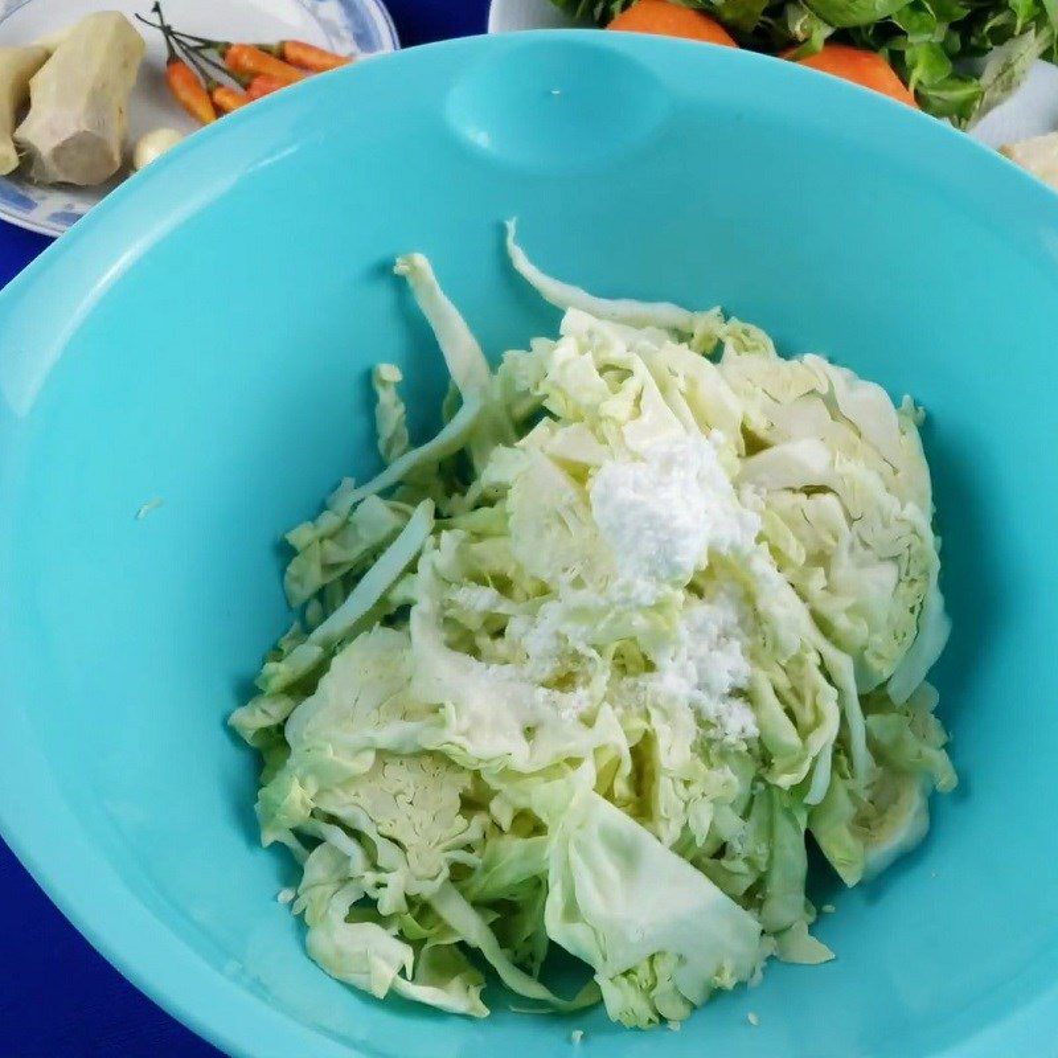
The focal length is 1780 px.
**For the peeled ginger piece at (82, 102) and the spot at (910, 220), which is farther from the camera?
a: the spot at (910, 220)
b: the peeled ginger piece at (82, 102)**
b

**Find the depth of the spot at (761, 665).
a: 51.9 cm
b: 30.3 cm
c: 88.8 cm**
a

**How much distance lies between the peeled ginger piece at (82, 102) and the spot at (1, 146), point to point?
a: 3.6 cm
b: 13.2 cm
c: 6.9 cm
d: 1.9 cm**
a

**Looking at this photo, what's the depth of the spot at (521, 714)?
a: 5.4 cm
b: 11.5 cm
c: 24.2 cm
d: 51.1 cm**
d

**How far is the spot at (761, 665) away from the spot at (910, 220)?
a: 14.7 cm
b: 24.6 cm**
a

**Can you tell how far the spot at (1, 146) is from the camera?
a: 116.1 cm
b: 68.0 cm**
b

